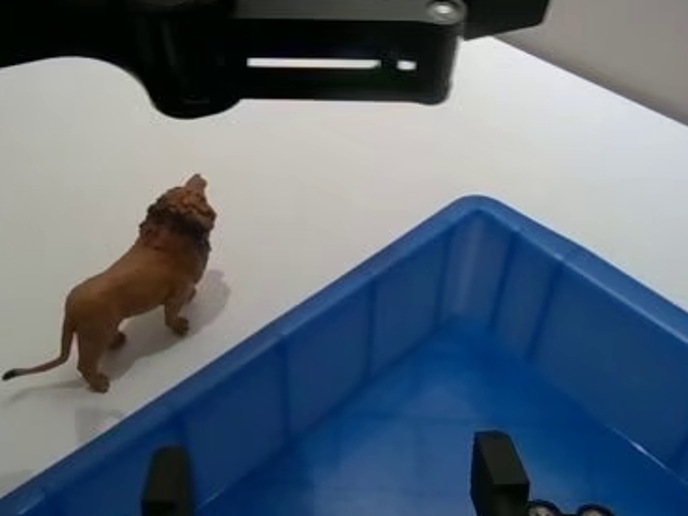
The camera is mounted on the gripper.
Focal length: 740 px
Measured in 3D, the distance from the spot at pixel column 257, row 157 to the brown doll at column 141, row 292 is 163 mm.
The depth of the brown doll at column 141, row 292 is 324 mm.
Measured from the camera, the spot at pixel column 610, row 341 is 305 mm away.
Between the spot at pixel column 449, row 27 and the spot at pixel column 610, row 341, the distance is 216 mm.
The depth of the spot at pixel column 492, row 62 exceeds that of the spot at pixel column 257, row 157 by 85 mm.
